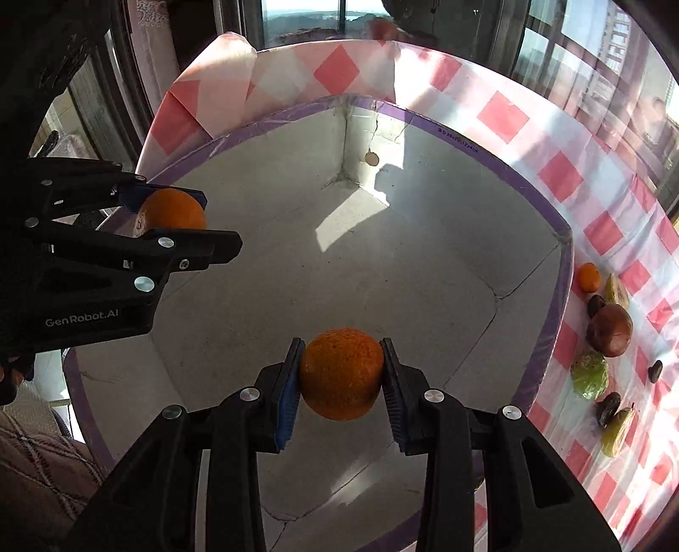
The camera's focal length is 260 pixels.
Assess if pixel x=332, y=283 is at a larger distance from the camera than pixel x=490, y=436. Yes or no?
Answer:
yes
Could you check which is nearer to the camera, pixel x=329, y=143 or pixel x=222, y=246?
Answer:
pixel x=222, y=246
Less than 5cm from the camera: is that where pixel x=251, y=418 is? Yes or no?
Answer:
no
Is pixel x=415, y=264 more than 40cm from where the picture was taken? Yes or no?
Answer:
no
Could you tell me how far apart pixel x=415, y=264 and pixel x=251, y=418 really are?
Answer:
~21.9cm
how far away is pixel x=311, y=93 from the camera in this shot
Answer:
~23.5cm
